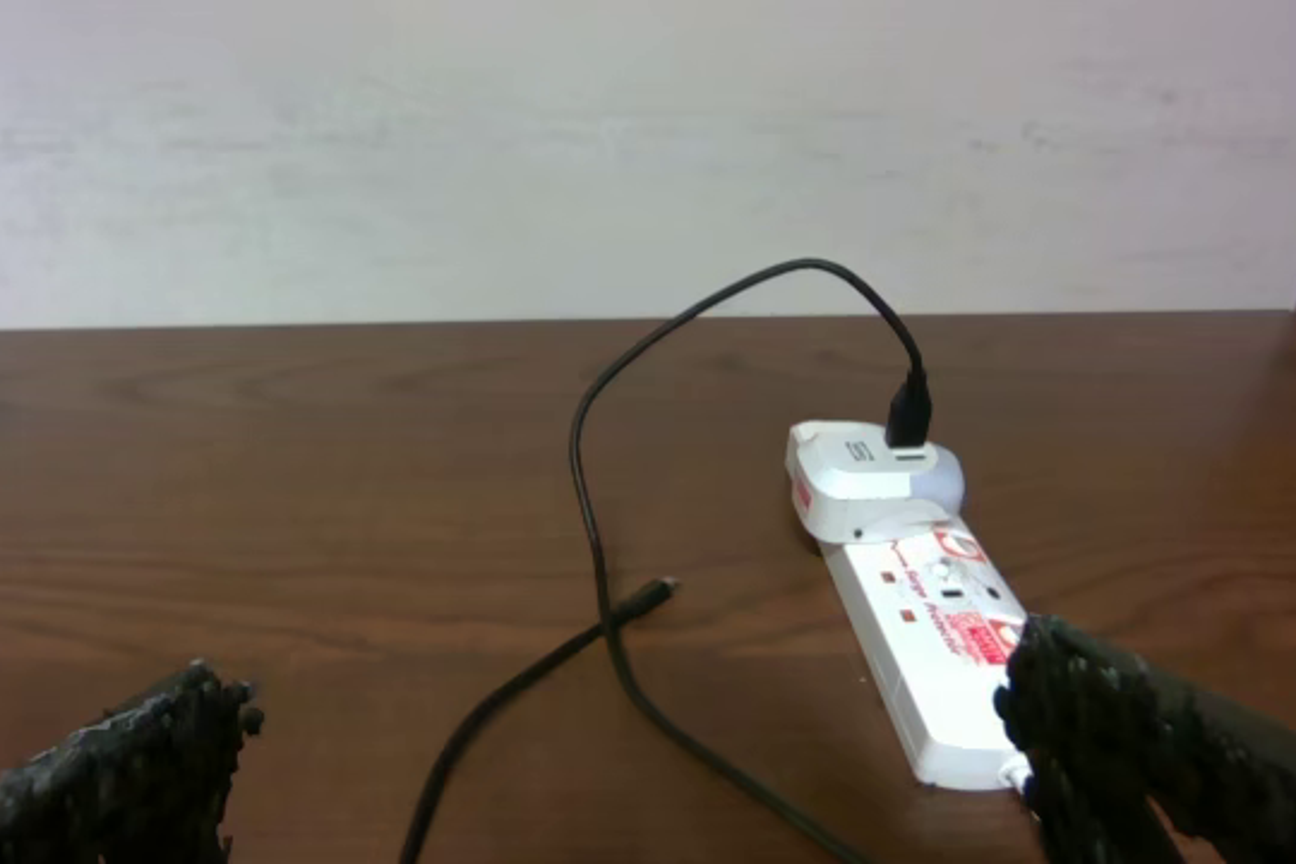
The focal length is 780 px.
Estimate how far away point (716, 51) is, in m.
0.515
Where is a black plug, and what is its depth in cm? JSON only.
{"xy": [910, 418], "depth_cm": 33.8}
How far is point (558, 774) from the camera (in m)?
0.272
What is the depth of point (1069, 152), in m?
0.543
